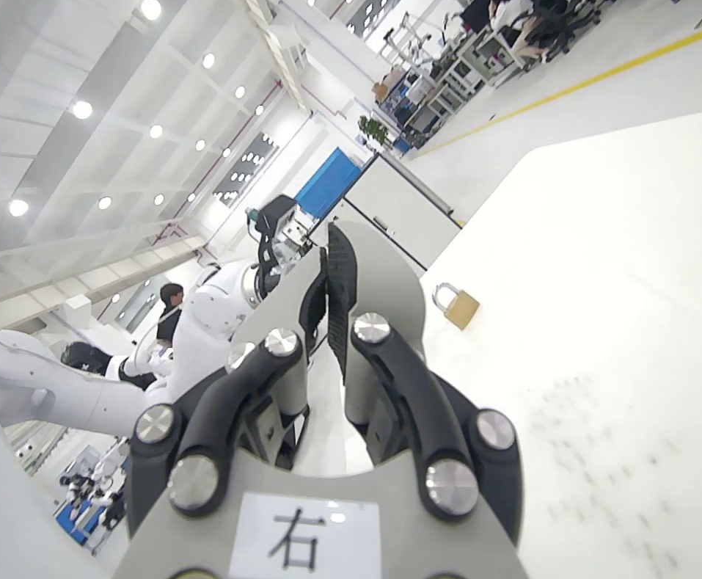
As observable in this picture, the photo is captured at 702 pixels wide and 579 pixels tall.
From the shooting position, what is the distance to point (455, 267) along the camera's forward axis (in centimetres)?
62.2

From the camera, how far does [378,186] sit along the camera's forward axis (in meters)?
2.310

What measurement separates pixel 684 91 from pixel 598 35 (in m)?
2.017

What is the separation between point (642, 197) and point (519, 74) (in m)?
5.105

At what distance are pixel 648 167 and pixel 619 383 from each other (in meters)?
0.260

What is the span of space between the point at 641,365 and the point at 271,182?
623.6 centimetres

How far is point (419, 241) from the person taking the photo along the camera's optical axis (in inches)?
94.85

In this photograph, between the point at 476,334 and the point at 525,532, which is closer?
the point at 525,532

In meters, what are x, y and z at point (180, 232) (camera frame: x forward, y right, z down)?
(6.097, -3.061, -1.044)

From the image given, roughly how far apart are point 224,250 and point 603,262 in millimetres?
6306

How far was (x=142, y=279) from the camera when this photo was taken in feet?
18.809

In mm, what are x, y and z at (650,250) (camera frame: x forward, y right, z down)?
(318, 262, -34)

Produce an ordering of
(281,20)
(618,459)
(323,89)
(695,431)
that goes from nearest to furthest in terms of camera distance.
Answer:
(695,431) < (618,459) < (281,20) < (323,89)

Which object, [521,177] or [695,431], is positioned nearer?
[695,431]

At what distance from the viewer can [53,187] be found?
133.72 inches

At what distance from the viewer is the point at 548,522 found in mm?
252

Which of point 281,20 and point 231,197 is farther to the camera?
point 231,197

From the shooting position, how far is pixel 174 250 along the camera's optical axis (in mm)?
5966

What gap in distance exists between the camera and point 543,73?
3493mm

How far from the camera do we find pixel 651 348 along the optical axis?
0.267m

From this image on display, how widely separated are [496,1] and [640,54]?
7.817 ft

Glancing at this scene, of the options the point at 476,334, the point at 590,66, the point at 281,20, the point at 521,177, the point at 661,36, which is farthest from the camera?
the point at 281,20

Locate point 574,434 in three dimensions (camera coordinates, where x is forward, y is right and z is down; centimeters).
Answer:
(27.5, 16.2, 10.3)
